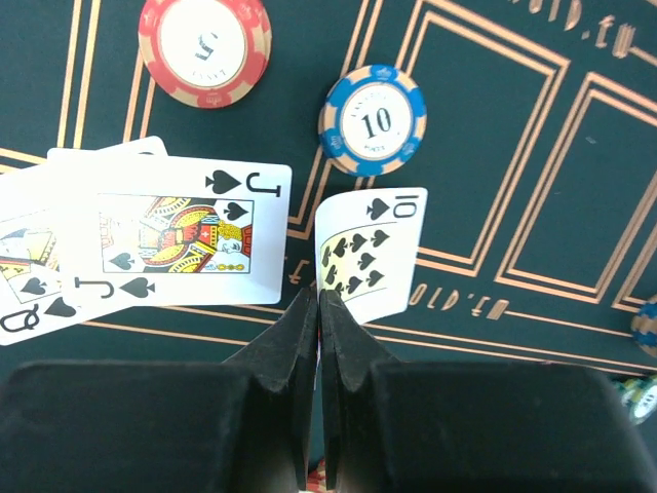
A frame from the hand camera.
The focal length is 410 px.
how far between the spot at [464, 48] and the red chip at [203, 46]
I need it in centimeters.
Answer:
10.4 centimetres
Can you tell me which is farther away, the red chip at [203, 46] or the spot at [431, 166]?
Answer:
The spot at [431, 166]
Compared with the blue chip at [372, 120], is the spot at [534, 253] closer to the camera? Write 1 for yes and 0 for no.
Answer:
0
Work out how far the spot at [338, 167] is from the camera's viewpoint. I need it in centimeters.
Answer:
16.5 centimetres
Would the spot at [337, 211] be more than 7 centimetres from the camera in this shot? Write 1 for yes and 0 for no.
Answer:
1
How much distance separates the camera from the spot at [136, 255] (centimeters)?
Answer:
16.1 centimetres
